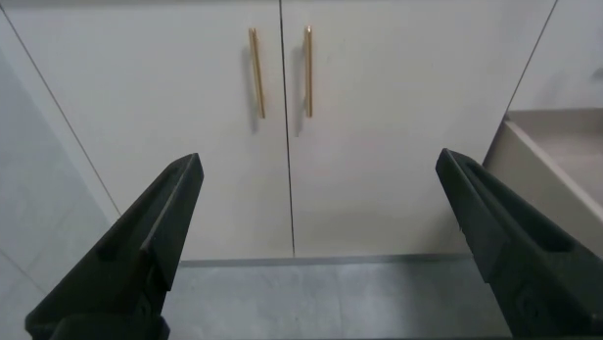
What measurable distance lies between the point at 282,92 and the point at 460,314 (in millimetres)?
740

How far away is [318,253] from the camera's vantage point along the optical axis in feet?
2.74

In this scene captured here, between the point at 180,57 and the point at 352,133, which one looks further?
the point at 352,133

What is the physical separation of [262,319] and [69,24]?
74.3 centimetres

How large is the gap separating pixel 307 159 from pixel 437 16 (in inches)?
12.52

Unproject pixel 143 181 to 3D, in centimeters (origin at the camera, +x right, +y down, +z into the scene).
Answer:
(-32.9, 2.5, 65.7)

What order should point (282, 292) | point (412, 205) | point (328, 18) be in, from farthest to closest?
point (282, 292)
point (412, 205)
point (328, 18)

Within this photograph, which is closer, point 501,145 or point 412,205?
point 501,145

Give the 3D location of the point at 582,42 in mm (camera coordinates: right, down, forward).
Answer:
(430, -194, 497)

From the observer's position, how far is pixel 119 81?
1.696 ft

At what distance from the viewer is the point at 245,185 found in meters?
0.67

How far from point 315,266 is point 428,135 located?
0.52m

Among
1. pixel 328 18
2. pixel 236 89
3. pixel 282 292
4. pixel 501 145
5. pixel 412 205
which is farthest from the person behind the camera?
pixel 282 292

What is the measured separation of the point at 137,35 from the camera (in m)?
0.47

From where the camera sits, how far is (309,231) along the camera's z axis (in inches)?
30.61

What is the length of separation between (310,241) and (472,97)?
0.48m

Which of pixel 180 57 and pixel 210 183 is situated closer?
pixel 180 57

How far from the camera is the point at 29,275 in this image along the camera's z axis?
20.73 inches

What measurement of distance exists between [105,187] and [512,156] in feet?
2.64

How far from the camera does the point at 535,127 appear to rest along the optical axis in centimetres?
61.7

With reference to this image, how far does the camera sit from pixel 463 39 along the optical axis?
487 millimetres

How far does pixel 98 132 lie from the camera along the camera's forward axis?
1.898 ft

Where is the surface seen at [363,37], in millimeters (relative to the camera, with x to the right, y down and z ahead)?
(91, -196, 481)
